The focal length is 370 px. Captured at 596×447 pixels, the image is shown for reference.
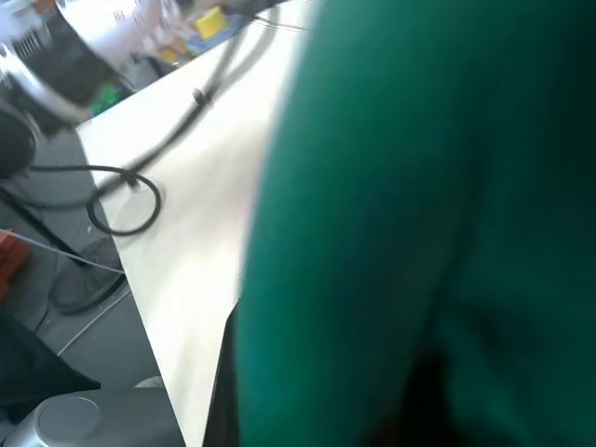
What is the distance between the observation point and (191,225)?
0.35 m

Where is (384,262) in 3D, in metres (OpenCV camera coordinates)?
(0.015, 0.007, 0.062)

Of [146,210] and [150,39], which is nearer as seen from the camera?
[150,39]

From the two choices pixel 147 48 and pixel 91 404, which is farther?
pixel 91 404

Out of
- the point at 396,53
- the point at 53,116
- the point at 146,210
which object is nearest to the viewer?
the point at 396,53

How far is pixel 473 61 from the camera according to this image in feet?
0.17

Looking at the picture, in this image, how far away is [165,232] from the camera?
1.154 feet

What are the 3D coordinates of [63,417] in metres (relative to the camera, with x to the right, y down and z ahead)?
(-0.222, 0.189, 0.354)

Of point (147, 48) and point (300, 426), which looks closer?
point (300, 426)

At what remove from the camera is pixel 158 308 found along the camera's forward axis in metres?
0.29

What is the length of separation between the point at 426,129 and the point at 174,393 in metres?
0.24

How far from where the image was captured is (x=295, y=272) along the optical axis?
2.41 inches

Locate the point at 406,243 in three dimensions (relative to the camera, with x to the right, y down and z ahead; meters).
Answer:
(0.020, 0.004, 0.064)

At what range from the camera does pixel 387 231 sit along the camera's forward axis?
6.1 cm

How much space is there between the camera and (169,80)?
637 millimetres

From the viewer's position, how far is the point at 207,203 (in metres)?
0.36

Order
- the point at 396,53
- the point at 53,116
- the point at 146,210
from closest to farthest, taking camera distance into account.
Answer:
the point at 396,53 → the point at 53,116 → the point at 146,210

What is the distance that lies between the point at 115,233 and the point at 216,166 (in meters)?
0.12

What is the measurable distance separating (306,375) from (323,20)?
0.181 feet

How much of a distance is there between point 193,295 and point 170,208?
122 millimetres

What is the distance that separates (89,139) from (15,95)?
34.2 cm

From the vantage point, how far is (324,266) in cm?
5.9
